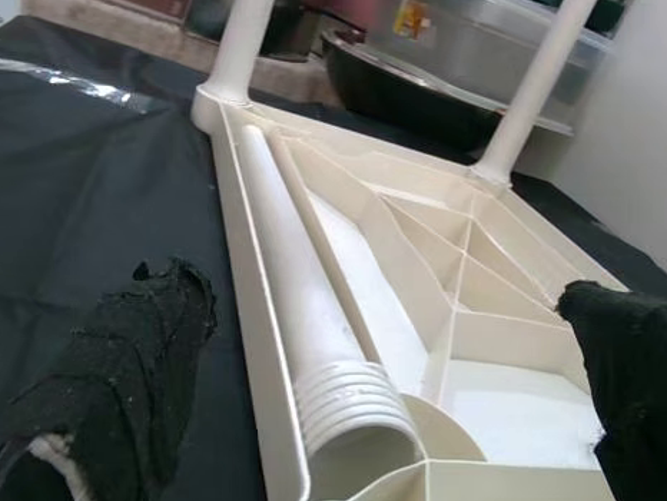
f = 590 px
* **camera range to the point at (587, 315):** 9.3 cm.
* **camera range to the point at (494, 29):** 76.4 cm.
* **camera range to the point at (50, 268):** 29.6 cm.
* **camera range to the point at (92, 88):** 54.1 cm.
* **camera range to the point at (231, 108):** 55.6 cm.
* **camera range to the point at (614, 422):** 8.5 cm.
